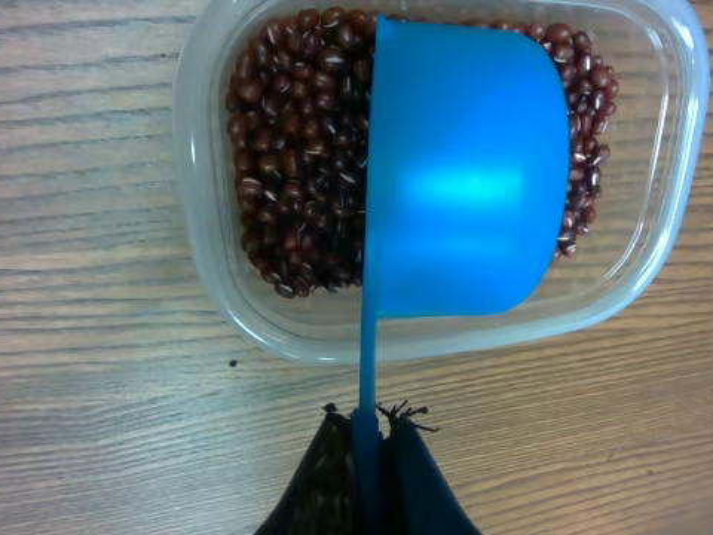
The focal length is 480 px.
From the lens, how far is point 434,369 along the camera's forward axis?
0.834 feet

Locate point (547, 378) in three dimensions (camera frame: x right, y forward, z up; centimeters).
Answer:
(11.1, 27.4, -6.4)

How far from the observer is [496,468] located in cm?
29.2

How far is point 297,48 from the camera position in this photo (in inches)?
5.62

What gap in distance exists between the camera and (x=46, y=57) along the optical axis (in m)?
0.171

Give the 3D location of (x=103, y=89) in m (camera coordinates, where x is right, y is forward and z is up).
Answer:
(-0.091, 0.178, 0.064)

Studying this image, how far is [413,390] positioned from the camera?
0.256m

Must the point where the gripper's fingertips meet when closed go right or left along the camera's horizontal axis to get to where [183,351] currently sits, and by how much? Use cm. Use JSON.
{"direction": "left", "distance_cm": 8.2}

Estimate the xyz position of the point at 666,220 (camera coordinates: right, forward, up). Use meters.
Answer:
(0.107, 0.160, 0.016)

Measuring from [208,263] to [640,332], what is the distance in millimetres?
257

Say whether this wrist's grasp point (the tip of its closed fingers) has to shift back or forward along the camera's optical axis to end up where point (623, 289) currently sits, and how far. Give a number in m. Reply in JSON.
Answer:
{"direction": "forward", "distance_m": 0.073}

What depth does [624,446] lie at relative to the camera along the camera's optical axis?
0.310 meters

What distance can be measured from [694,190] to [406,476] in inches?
10.33

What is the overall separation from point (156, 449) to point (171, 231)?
4.35 inches

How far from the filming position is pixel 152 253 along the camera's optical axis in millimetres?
202

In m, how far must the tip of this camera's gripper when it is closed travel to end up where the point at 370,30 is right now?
0.119

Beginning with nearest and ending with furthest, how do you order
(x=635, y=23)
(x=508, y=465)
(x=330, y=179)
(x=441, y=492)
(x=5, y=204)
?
(x=441, y=492), (x=330, y=179), (x=5, y=204), (x=635, y=23), (x=508, y=465)

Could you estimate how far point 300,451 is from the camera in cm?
25.5

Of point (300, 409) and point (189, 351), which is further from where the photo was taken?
point (300, 409)

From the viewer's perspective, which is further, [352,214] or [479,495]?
[479,495]

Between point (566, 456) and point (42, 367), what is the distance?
0.294 meters

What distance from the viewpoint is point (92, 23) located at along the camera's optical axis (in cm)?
17.0

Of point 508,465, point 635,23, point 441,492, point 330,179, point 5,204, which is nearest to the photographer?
point 441,492

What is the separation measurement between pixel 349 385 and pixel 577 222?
0.134 meters

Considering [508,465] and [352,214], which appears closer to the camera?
[352,214]

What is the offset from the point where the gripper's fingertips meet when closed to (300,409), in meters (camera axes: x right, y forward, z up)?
(-0.033, 0.150, -0.037)

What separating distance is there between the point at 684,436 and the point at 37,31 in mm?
420
